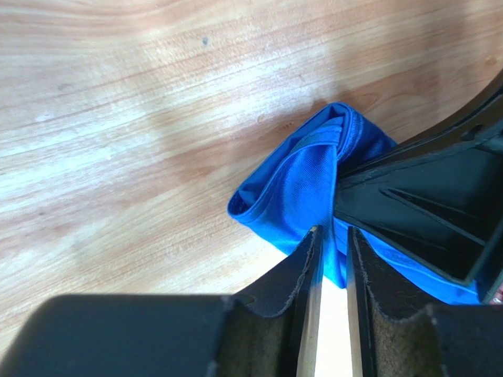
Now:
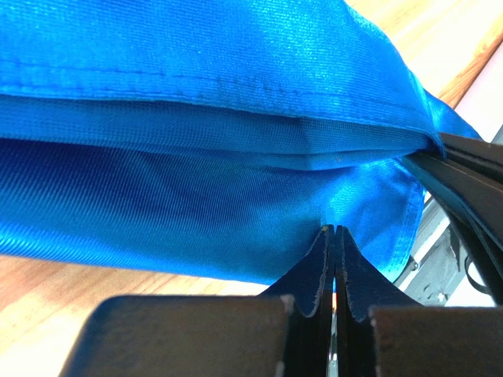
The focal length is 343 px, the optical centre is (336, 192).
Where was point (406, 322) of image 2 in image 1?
on the gripper
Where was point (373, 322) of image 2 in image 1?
on the gripper
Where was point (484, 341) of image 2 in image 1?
on the gripper
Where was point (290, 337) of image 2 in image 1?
on the gripper
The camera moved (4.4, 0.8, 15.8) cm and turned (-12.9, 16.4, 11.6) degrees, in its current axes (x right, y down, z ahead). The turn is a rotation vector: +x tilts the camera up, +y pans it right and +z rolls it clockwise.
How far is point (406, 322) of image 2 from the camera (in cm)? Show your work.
In image 1: it moves with the camera, so can't triangulate
Depth ≈ 3.2 cm
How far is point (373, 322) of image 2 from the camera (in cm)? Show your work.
In image 1: it moves with the camera, so can't triangulate
Depth ≈ 3.3 cm
